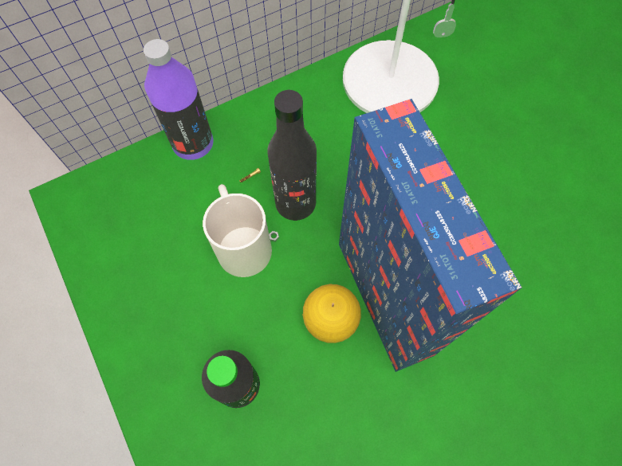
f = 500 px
[request] Work out whether the box located at (415,238) or the spot at (222,387) is the more distant one.
[reply] spot at (222,387)
[request] Which sits further from the lens, the spot at (372,52) or the bottle located at (292,159)?
[reply] spot at (372,52)
[request] please estimate depth for the spot at (352,361)
I need it in inches. Leave out the unit.
[reply] 25.3
[request] how far is it the bottle located at (292,159) to the spot at (352,361)
I need it in inches. Leave out the unit.
[reply] 10.6
[request] Quick check: how far is the spot at (546,309) from the box located at (415,238)? I need it in inches. Leave out the unit.
[reply] 14.7
[request] The spot at (470,163) is less than 20 in from camera, true? Reply YES or NO.
[reply] NO.
[request] The spot at (546,309) closer than the spot at (415,11)? Reply YES or NO.
[reply] YES.
